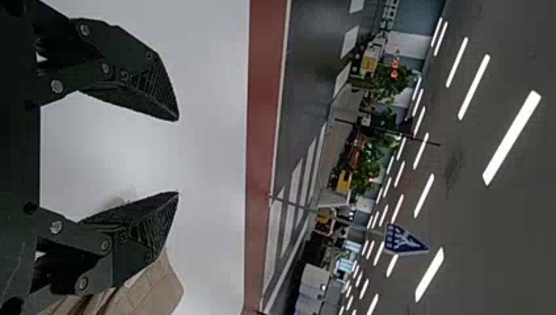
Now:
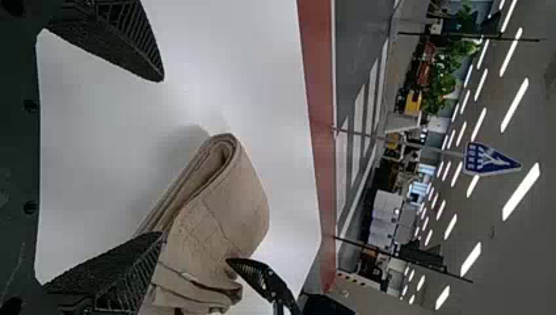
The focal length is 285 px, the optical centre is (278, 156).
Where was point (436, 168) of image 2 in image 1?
[361, 246]
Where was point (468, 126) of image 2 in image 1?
[389, 209]
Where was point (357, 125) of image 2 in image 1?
[292, 196]
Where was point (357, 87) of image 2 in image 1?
[295, 161]
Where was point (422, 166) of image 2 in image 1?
[349, 243]
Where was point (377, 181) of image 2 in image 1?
[306, 255]
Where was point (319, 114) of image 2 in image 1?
[257, 180]
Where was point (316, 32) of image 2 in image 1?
[264, 105]
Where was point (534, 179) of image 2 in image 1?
[439, 263]
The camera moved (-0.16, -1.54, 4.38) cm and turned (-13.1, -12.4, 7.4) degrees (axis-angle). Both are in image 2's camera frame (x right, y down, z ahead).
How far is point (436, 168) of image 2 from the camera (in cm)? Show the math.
Same point in image 1: (361, 246)
Lens distortion: small
With the camera's turn undone = (361, 246) rotated by (13.1, 12.4, -7.4) degrees = (436, 167)
Parallax in y = 167 − 168 = -1 px, too small to triangulate
Depth ≈ 889.1 cm
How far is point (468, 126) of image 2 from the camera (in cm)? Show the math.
Same point in image 1: (389, 209)
Lens distortion: small
With the camera's turn undone = (389, 209) rotated by (13.1, 12.4, -7.4) degrees = (469, 125)
Parallax in x = 469 − 468 = 1 px, too small to triangulate
Depth ≈ 825.6 cm
